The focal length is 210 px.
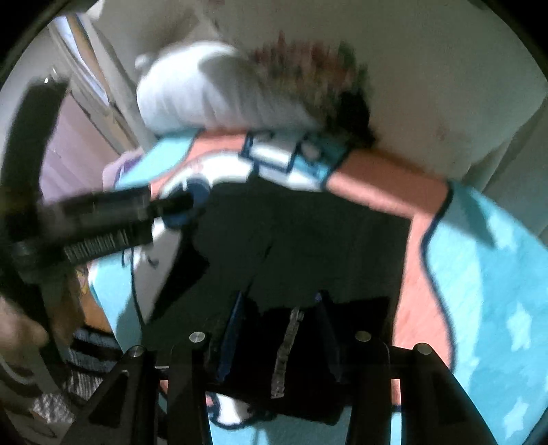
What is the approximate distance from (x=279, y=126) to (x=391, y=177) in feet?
0.571

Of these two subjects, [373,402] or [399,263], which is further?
[399,263]

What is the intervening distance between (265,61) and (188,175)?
0.579 feet

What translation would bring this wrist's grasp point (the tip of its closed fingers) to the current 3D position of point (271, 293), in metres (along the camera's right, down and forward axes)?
(-0.004, 0.011, 0.044)

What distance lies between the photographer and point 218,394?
13.2 centimetres

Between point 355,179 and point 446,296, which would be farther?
point 355,179

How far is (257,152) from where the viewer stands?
26.7 centimetres

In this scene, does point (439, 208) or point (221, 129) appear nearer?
point (439, 208)

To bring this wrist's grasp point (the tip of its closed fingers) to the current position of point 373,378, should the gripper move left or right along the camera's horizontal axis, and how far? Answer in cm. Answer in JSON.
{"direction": "right", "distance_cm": 3.1}

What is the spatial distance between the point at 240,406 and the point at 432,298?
190 millimetres

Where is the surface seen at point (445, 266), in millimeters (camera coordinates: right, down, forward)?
(168, 30, 157)

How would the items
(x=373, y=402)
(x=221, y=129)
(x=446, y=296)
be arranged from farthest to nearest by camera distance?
(x=221, y=129) > (x=446, y=296) > (x=373, y=402)

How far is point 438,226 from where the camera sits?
17.9 centimetres

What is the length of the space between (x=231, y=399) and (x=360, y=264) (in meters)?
0.159

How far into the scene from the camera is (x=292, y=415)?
11.3 cm

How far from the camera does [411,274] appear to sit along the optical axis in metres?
0.165

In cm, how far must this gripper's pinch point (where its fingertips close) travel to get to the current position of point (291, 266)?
5.6

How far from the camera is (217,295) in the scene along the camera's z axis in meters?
0.181

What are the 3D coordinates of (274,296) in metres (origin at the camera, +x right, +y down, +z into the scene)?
(-0.001, 0.050, 0.171)

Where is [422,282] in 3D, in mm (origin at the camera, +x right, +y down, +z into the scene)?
(137, 43, 158)

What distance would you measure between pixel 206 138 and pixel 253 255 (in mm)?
228

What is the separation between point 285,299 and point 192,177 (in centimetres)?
19.6

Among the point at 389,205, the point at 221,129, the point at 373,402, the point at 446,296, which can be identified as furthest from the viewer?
the point at 221,129

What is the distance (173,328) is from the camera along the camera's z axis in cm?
17.2

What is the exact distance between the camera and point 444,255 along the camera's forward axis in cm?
16.2

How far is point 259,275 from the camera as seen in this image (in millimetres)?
183

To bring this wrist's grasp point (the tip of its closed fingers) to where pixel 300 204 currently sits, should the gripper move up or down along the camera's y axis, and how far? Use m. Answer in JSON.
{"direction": "up", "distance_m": 0.069}
